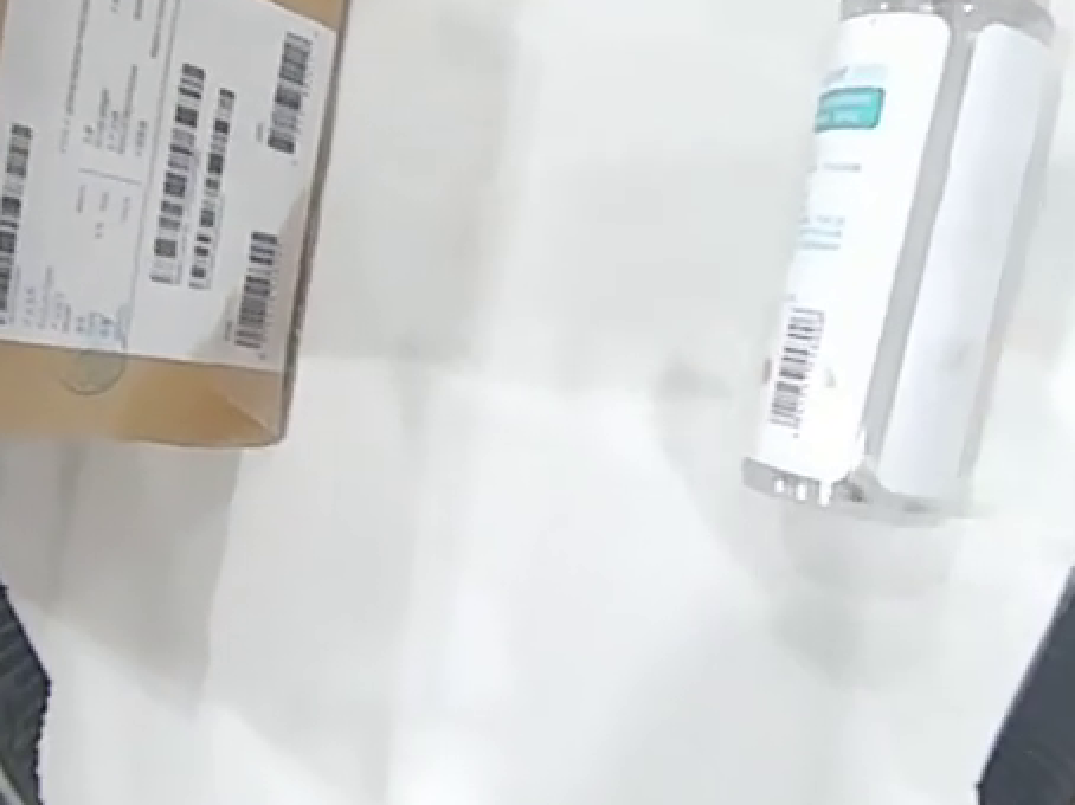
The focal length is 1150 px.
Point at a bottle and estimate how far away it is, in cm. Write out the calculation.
Pixel: (936, 93)
Edge pixels: (814, 119), (1034, 167)
Span in pixels = sqrt((1034 - 814)^2 + (167 - 119)^2) = 225 px
Real span: about 4.1 cm
Distance from the camera = focal length * real span / span in pixels = 1150 * 4.1 / 225 = 21.0 cm
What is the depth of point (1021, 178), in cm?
21.0
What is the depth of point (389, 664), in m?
0.319
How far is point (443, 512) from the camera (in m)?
0.310
